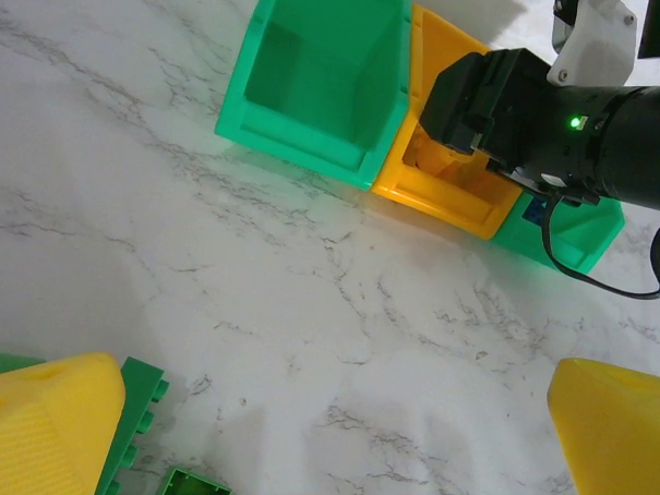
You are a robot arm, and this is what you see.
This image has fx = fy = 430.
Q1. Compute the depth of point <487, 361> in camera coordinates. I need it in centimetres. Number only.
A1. 35.1

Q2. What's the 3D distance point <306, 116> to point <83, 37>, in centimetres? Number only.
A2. 17.2

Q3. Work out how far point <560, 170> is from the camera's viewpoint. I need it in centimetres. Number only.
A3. 23.1

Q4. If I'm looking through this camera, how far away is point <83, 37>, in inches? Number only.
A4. 11.8

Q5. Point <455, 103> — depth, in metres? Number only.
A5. 0.267

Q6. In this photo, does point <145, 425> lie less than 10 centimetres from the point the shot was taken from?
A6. no

